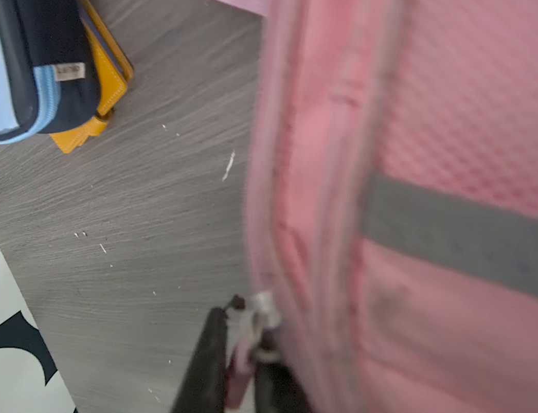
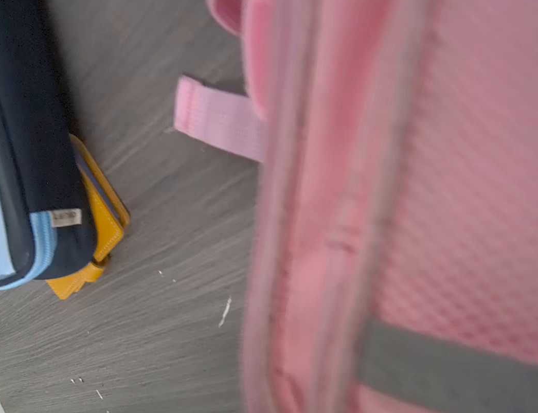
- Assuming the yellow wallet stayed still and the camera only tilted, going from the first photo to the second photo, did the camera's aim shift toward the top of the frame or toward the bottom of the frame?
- Toward the top of the frame.
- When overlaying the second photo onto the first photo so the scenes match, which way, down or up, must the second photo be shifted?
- Up.
